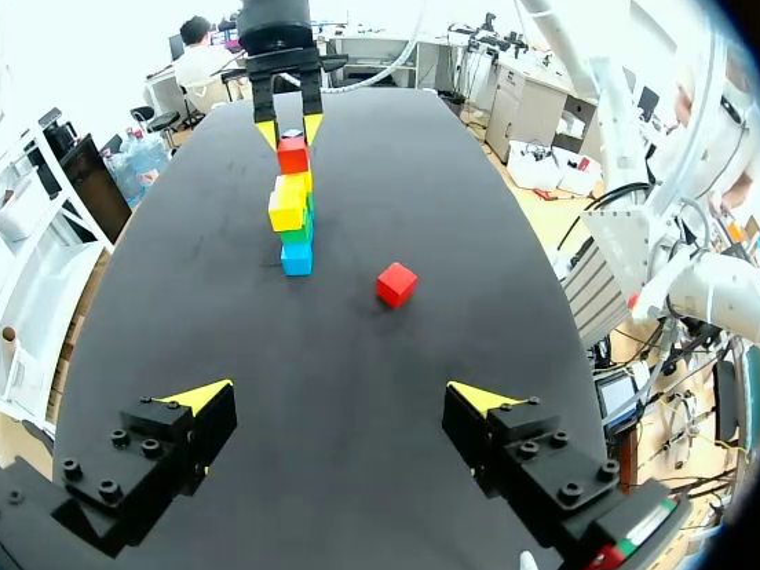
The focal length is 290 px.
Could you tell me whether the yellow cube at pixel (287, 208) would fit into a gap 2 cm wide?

no

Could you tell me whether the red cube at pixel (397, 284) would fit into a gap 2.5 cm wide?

no

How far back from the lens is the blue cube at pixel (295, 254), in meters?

Around 0.318 m.

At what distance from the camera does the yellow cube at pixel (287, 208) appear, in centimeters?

Roughly 27.8 cm.

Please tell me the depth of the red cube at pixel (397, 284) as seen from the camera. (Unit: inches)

It's about 11.5 in away.

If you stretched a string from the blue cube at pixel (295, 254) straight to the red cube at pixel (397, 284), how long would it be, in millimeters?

My estimate is 116 mm.

